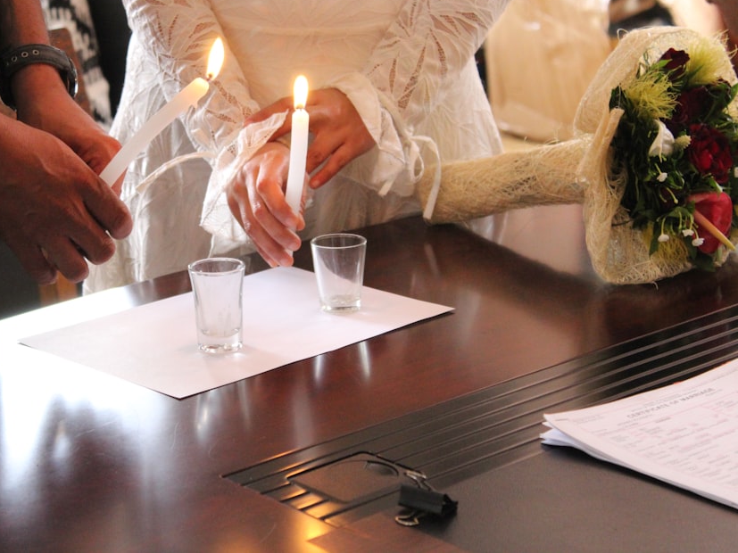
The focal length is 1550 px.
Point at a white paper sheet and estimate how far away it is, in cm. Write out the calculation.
Pixel: (262, 350)
Opposite edges: (23, 342), (448, 307)
Span in the image = √((448 - 23)² + (342 - 307)²) = 426 px
True span ≈ 30.9 cm
Depth = focal length · true span / span in the image = 1550 · 30.9 / 426 = 112.4 cm
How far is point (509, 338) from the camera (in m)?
1.09
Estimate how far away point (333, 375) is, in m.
1.03
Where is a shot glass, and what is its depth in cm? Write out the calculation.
Pixel: (218, 303)
Opposite edges: (216, 258), (219, 352)
Span in the image = √((219 - 216)² + (352 - 258)²) = 94 px
True span ≈ 6.6 cm
Depth = focal length · true span / span in the image = 1550 · 6.6 / 94 = 108.8 cm
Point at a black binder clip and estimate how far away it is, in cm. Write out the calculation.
Pixel: (422, 501)
Opposite edges: (400, 499), (458, 506)
Span in the image = √((458 - 400)² + (506 - 499)²) = 58 px
True span ≈ 3.3 cm
Depth = focal length · true span / span in the image = 1550 · 3.3 / 58 = 88.2 cm
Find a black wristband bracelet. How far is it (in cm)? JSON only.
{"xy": [29, 59], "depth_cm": 123.2}
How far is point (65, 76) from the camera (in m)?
1.26
